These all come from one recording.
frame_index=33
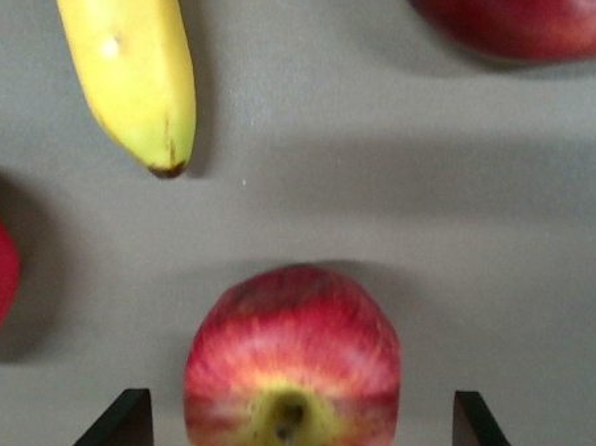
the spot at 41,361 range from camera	0.212 metres
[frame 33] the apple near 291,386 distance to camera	0.140 metres
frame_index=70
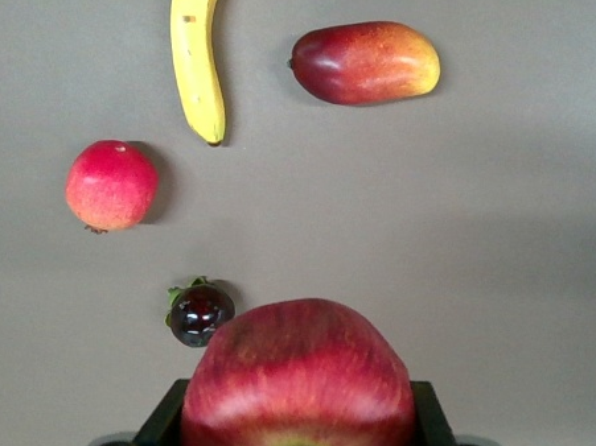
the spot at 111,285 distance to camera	0.537 metres
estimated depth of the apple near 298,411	0.122 metres
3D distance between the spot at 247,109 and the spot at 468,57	0.202 metres
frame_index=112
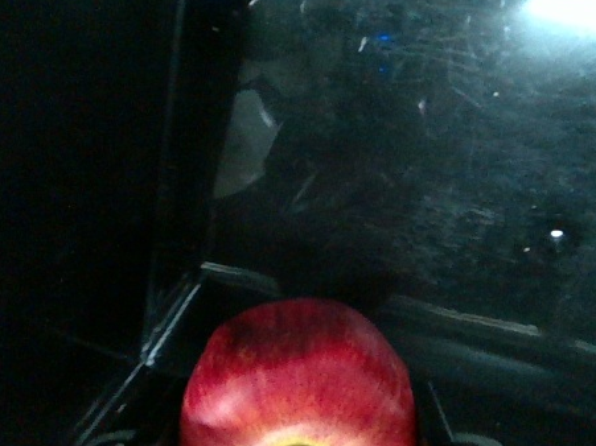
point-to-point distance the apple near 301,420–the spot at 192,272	0.105 metres
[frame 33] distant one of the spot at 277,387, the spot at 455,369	The spot at 455,369
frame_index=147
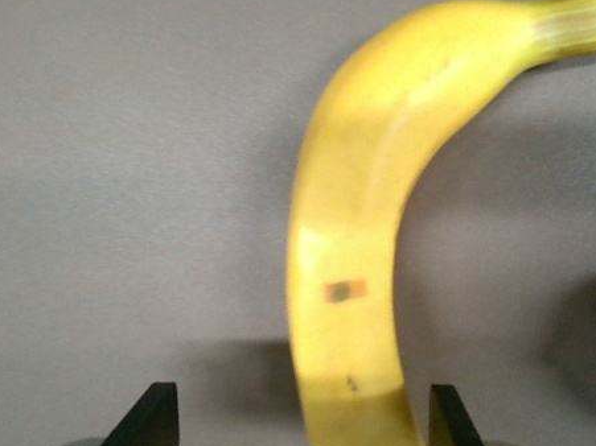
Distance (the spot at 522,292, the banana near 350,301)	0.067 metres
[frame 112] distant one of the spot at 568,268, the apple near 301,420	The spot at 568,268
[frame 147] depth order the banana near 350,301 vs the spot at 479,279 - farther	The spot at 479,279
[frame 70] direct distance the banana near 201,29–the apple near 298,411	0.382 metres
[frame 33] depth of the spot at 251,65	0.186 metres
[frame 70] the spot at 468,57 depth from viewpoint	0.437 metres
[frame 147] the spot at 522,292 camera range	0.169 metres
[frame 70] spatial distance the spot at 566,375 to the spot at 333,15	0.410 metres
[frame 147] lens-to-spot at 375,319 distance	0.144 metres
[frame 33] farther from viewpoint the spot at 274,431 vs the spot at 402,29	The spot at 402,29
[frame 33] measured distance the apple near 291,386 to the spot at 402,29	0.125 metres
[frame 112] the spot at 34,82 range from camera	0.118 metres
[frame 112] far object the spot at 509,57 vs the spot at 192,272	The spot at 192,272
